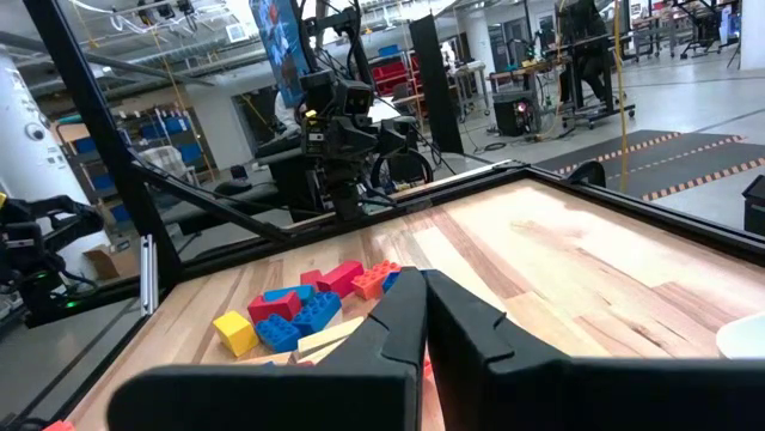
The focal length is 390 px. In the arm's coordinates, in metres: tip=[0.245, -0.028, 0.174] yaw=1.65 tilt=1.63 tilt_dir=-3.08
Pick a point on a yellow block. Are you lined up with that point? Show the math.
Yellow block: at (234, 328)
Going straight down, the gripper lands: below the image
Offset right in the image: about -0.237 m
Offset up in the image: about 0.298 m
Image right, in the arm's axes = (cos(yaw), sin(yaw)) = (cos(1.65), sin(1.65)) = (-0.079, 0.997)
Image up, in the arm's axes = (-sin(yaw), cos(yaw)) = (-0.997, -0.079)
Move = offset right * image right + offset up * image up = -0.237 * (-0.079, 0.997) + 0.298 * (-0.997, -0.079) = (-0.278, -0.260) m
Goal = tip + move = (0.245, -0.028) + (-0.278, -0.260) = (-0.033, -0.288) m
Length of the move = sqrt((-0.278)^2 + (-0.260)^2) = 0.381 m
Lined up (within 0.02 m)? 0.381 >= 0.02, so no
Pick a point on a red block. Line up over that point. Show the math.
Red block: at (336, 280)
Going straight down, the gripper lands: below the image
Offset right in the image: about -0.122 m
Offset up in the image: about 0.365 m
Image right, in the arm's axes = (cos(yaw), sin(yaw)) = (cos(1.65), sin(1.65)) = (-0.079, 0.997)
Image up, in the arm's axes = (-sin(yaw), cos(yaw)) = (-0.997, -0.079)
Move = offset right * image right + offset up * image up = -0.122 * (-0.079, 0.997) + 0.365 * (-0.997, -0.079) = (-0.354, -0.150) m
Goal = tip + move = (0.245, -0.028) + (-0.354, -0.150) = (-0.109, -0.178) m
Length of the move = sqrt((-0.354)^2 + (-0.150)^2) = 0.384 m
Lined up already (within 0.02 m)? 0.384 >= 0.02, so no
